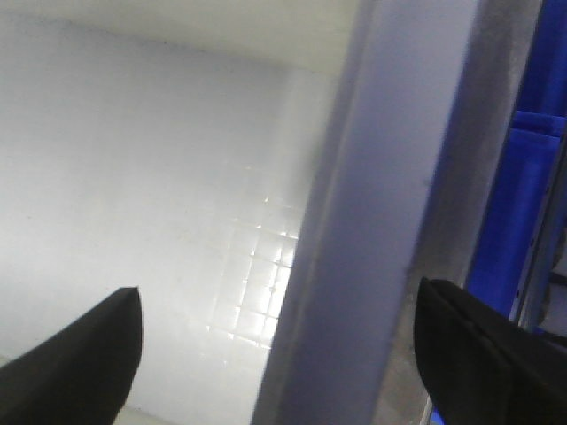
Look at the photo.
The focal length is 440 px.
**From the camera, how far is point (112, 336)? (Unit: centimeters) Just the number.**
9.8

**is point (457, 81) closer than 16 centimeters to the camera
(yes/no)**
yes

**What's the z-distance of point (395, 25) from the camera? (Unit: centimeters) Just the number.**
7.4

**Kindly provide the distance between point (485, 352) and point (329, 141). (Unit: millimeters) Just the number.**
55

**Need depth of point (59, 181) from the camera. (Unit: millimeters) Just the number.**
326

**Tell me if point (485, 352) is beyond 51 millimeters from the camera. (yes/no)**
yes

